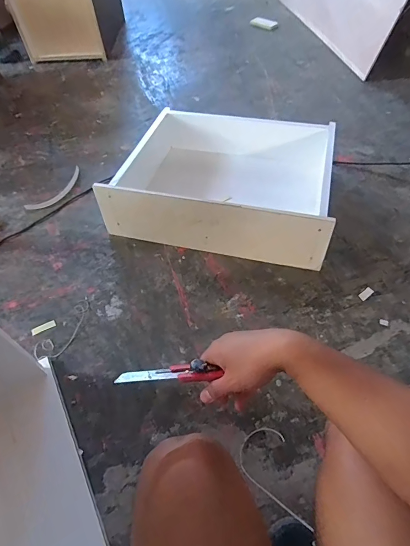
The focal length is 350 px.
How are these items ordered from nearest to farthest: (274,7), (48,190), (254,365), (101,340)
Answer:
(254,365) → (101,340) → (48,190) → (274,7)

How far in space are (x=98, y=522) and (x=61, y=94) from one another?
1.753 meters

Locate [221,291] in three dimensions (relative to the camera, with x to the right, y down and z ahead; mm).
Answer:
(46, 54, 1007)

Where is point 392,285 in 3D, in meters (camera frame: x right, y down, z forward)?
(0.527, 0.036, 0.996)

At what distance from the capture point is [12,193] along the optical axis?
1.292m

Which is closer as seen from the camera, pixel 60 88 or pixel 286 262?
pixel 286 262

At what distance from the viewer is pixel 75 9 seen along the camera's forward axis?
69.06 inches

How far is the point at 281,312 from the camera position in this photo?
3.089 ft

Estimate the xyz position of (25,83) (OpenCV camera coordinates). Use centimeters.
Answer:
(-90.5, -95.8, 178.4)

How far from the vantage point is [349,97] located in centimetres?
165.6

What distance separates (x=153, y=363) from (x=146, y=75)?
61.74 inches

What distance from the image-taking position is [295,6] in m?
2.188

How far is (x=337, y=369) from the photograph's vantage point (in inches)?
14.70

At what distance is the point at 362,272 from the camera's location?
1029mm

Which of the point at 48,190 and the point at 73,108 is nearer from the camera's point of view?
the point at 48,190

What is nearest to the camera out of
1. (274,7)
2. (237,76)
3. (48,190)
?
(48,190)

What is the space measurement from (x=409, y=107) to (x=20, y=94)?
179.3 cm

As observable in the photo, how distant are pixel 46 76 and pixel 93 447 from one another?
1.834 metres

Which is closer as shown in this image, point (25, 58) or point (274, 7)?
point (25, 58)

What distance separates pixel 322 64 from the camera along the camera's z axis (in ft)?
6.044

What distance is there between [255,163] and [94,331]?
0.781 meters

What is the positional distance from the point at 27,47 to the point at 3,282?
150.0cm

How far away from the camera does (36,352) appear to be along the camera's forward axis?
0.904m
